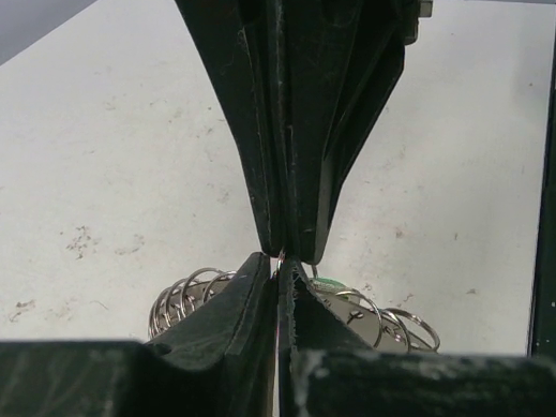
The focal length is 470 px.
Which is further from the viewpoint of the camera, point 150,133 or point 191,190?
point 150,133

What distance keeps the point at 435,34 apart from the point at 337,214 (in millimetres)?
322

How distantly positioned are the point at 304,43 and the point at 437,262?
10.39 inches

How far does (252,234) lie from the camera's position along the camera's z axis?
0.380m

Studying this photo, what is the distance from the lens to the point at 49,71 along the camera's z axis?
2.099 ft

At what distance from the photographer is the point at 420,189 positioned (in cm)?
38.8

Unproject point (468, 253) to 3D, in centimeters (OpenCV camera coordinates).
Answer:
(14.1, 3.3, 33.7)

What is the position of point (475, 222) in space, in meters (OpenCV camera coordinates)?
(0.154, 0.011, 0.356)

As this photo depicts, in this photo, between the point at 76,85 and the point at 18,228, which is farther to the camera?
the point at 76,85

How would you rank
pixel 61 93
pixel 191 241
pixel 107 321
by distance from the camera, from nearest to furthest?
1. pixel 107 321
2. pixel 191 241
3. pixel 61 93

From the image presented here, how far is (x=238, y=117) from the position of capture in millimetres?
127

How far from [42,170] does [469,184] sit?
416mm

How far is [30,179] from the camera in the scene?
18.64 inches

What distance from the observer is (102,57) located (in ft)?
2.124

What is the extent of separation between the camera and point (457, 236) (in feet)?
1.147

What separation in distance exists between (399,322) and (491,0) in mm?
567

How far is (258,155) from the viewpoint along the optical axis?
0.130 meters

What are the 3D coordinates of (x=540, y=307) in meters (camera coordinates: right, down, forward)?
(0.174, 0.065, 0.299)

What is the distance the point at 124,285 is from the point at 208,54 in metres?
0.281

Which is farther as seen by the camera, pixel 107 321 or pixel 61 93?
pixel 61 93

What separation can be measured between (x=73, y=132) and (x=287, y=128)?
1.526ft

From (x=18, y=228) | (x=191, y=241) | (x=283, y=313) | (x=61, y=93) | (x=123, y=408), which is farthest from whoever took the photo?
(x=61, y=93)

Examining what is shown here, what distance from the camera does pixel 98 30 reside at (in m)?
0.711
